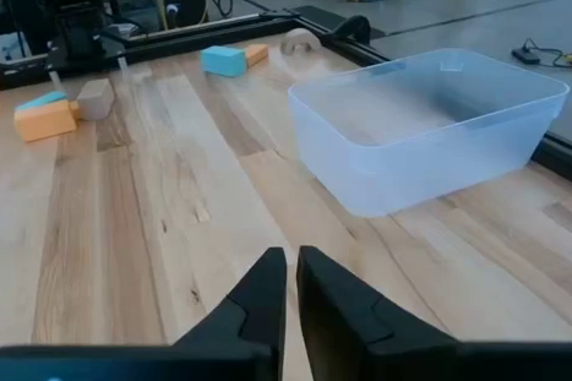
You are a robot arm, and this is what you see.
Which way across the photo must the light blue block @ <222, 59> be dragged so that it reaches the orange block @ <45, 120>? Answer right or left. left
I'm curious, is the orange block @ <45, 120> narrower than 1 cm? nope
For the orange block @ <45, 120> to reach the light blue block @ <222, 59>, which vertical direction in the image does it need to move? up
